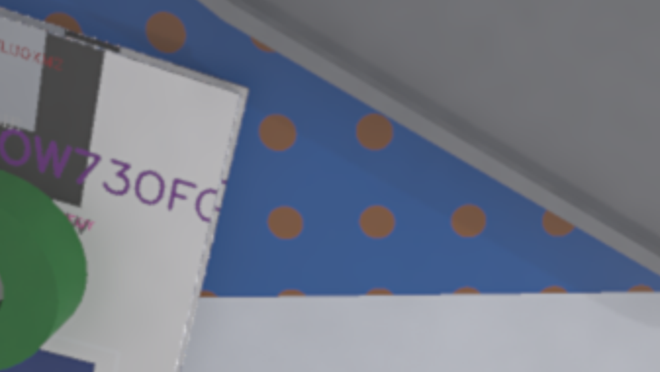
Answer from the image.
How do the surface at column 425, row 259 and the surface at column 543, row 192 compare, which is closer to the camera?
The surface at column 543, row 192.

distance camera the book at column 83, row 155
Round it. Write numbers in words.
Eight inches.

The surface at column 122, row 261 — depth? Round it. Write numbers in words.
Nine inches.

Is the camera more than 6 inches away from the surface at column 0, row 34? (Y/N)
Y.

